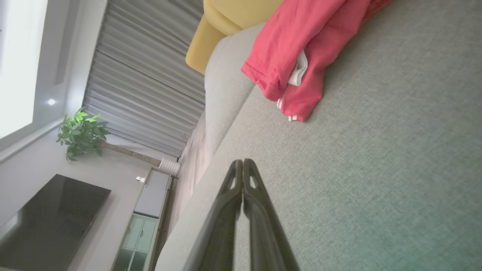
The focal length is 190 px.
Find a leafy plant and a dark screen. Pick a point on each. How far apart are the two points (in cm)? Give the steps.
Leafy plant: pixel (81, 132), depth: about 279.4 cm
Dark screen: pixel (49, 222), depth: about 192.1 cm
Offset in the image plane: about 113.0 cm
Depth offset = 279.4 - 192.1 = 87.3 cm
Total distance = sqrt(offset in the image plane^2 + depth offset^2) = sqrt(113.0^2 + 87.3^2) = 142.8 cm
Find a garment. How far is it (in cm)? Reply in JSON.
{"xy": [297, 56], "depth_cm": 18.6}
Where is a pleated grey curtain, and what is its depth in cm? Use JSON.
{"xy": [142, 86], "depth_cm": 346.2}
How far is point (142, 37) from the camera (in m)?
3.062
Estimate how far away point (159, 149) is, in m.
4.175
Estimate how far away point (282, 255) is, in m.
0.054
